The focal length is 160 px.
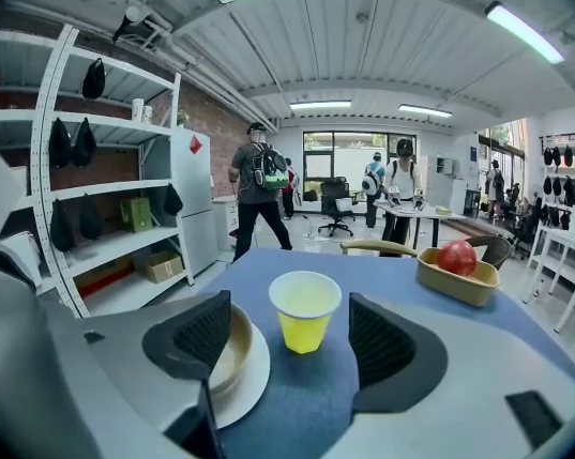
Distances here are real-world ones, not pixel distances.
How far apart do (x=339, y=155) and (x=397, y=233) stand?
3.614 meters

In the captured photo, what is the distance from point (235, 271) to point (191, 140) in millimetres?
1579

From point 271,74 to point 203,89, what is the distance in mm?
1142

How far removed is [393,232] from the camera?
171.8 centimetres

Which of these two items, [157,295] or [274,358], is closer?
[274,358]

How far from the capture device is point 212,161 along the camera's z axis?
8.100 feet

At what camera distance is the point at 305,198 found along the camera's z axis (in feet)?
16.134

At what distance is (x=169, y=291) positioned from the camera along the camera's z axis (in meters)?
1.354

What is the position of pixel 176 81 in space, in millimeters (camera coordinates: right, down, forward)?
(-978, -1260, 905)

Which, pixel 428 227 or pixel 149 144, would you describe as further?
pixel 428 227

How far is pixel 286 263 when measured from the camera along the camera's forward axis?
1.326 feet

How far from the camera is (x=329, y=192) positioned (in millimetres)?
3165

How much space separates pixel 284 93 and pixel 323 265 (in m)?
3.378

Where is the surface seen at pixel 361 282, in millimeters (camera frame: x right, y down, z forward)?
(153, 113, 316)

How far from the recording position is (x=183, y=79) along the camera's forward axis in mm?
1483

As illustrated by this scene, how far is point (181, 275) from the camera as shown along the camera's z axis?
1.360m

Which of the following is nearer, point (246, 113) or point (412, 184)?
point (412, 184)
